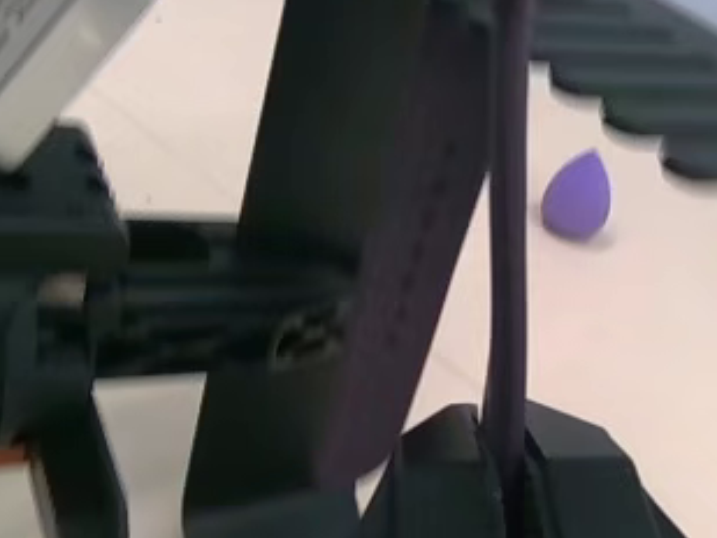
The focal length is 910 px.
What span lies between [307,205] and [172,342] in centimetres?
3.7

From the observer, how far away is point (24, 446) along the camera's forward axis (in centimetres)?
16.3

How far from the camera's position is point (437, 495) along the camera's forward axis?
7.1 centimetres

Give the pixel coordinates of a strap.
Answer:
(509, 177)

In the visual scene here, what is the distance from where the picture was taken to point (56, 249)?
14.8cm

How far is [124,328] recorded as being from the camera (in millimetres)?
169

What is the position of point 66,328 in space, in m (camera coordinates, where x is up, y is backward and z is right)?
(-0.011, -0.162, -0.051)

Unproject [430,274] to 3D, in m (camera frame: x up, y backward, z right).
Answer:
(-0.002, -0.177, 0.014)

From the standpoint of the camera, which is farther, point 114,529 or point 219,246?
point 219,246

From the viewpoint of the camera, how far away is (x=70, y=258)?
5.93 inches

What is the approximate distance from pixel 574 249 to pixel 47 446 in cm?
32.3

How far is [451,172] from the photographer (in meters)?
0.16

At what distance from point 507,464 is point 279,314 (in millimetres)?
109

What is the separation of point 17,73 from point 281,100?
5.8 cm

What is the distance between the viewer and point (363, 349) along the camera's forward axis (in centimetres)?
18.9

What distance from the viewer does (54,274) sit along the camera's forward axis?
0.15m
